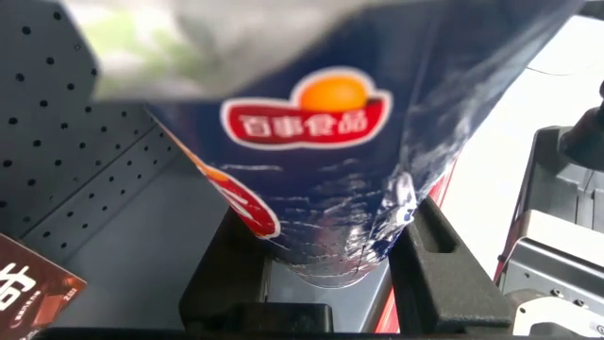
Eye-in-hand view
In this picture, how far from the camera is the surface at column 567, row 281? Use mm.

396 mm.

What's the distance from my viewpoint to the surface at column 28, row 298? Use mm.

253 mm.

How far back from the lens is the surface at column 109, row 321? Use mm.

276 mm.

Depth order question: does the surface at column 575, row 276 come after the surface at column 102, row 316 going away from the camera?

Yes.

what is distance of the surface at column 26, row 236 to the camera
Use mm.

279 mm.

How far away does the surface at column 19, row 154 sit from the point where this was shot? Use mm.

253 mm.

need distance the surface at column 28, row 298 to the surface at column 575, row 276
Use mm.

583 mm.

